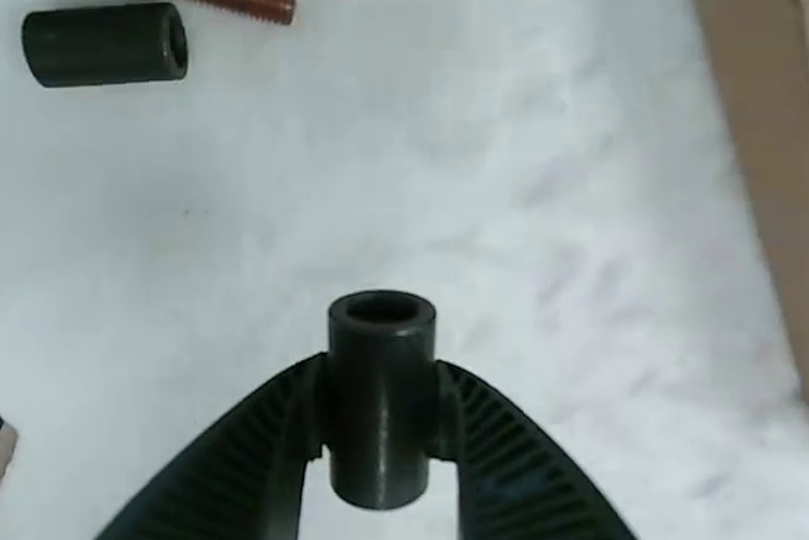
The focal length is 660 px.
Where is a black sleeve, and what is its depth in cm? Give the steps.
Position in the image: (379, 400)
Opposite edges: (382, 510), (385, 290)
Size in the image = sqrt((385 - 382)**2 + (510 - 290)**2) = 220 px
True size ~ 4.2 cm
Distance = focal length * true size / size in the image = 660 * 4.2 / 220 = 12.6 cm
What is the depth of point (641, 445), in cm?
20.2
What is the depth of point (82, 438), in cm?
19.8
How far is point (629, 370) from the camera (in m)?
0.195
